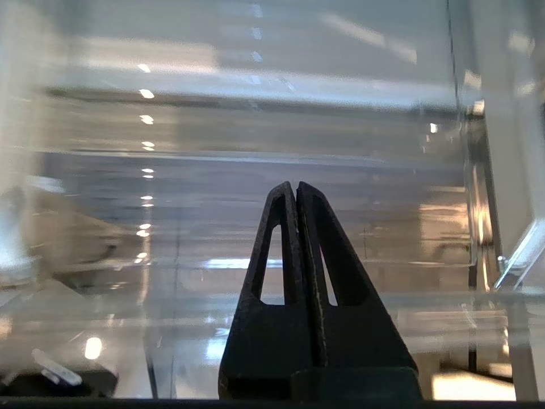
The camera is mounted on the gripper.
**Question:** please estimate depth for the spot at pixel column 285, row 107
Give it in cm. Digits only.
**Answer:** 39.1

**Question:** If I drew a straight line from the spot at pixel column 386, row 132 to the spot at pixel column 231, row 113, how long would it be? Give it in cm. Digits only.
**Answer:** 16.6

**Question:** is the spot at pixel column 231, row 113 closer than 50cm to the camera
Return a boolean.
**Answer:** True

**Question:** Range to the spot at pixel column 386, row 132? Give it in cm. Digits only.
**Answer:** 39.6

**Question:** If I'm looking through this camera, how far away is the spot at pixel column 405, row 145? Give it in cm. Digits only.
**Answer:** 39.3

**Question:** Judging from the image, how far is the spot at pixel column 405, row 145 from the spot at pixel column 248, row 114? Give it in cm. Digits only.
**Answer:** 16.9

